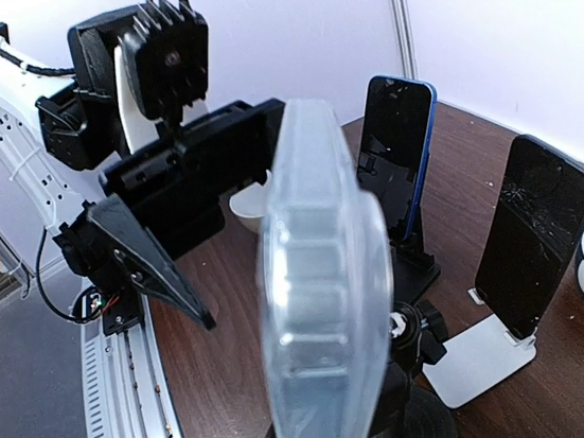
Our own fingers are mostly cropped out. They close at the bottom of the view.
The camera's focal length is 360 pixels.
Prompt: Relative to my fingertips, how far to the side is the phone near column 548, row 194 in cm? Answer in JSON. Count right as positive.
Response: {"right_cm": 14.9}

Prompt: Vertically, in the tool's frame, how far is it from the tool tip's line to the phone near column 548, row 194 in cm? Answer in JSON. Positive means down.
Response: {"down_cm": -3.5}

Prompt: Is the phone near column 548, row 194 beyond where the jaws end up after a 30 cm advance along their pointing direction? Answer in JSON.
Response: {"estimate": false}

